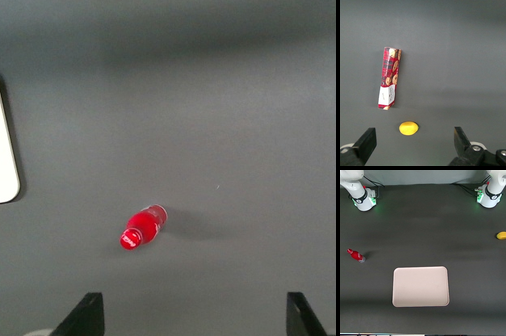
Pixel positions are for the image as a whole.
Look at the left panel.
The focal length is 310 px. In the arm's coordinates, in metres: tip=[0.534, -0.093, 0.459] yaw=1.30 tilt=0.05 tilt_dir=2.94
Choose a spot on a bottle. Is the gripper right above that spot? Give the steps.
Bottle: pixel (143, 226)
Spot straight below the gripper: (208, 198)
Error right in the image ≈ -0.102 m
Error up in the image ≈ -0.028 m
Image right, in the arm's axes = (cos(yaw), sin(yaw)) = (cos(1.30), sin(1.30)) = (0.267, 0.964)
Image up, in the arm's axes = (-sin(yaw), cos(yaw)) = (-0.964, 0.267)
Move = error right × image right + error up × image up = -0.102 × (0.267, 0.964) + (-0.028) × (-0.964, 0.267) = (0.000, -0.106) m
New position = tip + move = (0.534, -0.093) + (0.000, -0.106) = (0.534, -0.199) m
Distance to move = √(0.000² + (-0.106)²) = 0.106 m
Lined up (within 0.02 m)? 0.106 ≥ 0.02, so no
